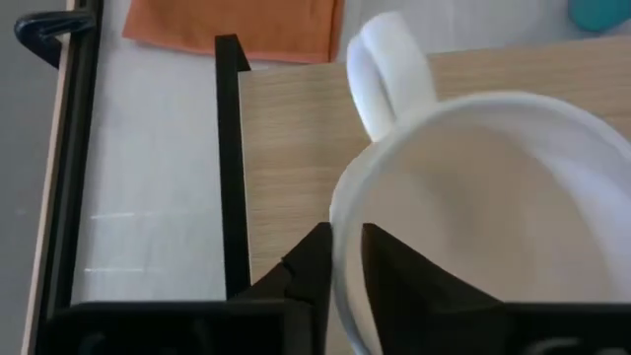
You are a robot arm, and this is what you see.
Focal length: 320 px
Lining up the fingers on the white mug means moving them 0.062 metres right and 0.012 metres up.
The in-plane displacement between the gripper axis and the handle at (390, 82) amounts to 0.015 metres right and 0.050 metres up.
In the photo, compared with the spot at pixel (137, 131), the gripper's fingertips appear lower.
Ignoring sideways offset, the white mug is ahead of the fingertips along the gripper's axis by 0.030 metres.
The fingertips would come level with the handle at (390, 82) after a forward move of 0.021 metres.
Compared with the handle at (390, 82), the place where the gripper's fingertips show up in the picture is lower.
